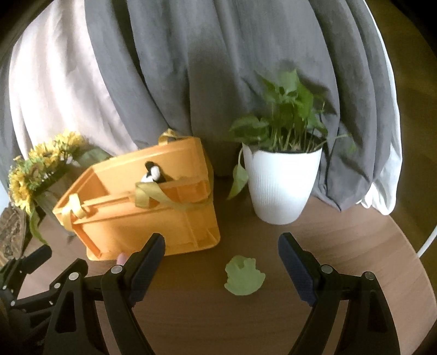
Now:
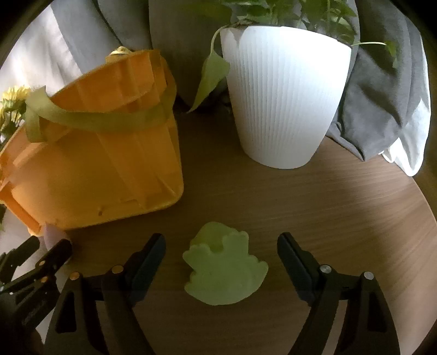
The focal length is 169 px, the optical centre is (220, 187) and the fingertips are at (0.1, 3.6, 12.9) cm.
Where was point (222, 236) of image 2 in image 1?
[243, 261]
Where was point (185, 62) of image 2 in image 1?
[216, 146]
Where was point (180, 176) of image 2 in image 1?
[217, 229]
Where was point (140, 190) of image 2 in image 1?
[194, 237]
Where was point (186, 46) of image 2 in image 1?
[217, 137]
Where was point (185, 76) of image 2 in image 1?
[216, 157]
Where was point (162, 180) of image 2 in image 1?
[208, 231]
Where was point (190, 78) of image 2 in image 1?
[219, 159]
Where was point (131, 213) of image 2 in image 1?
[189, 250]
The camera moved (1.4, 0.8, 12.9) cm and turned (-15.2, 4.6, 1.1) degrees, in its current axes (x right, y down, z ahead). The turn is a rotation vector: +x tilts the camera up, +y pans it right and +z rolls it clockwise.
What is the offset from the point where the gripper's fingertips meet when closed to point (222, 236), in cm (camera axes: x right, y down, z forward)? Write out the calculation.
Same point in image 1: (243, 261)
Lens distortion: too large to triangulate
Estimated depth ~ 11.1 cm
Right of the camera = (x - centre x) * depth / focal length = (222 - 220) * 11.1 / 169 = 0.1 cm
Down from the camera = (y - centre y) * depth / focal length = (236 - 187) * 11.1 / 169 = 3.2 cm
Offset = (right, down, depth) - fingertips = (0.1, 3.2, 11.1) - (0.1, 3.6, 12.9) = (0.0, -0.4, -1.8) cm
Between the fingers? yes
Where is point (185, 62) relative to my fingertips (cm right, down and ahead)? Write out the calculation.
Same point in image 1: (216, 146)
Lens distortion: too large to triangulate
Estimated depth ~ 20.2 cm
Right of the camera ~ -5.4 cm
Down from the camera ~ -19.1 cm
Offset = (right, down, depth) - fingertips = (-5.4, -19.1, 20.2) - (0.1, 3.6, 12.9) = (-5.5, -22.7, 7.3) cm
Between the fingers? no
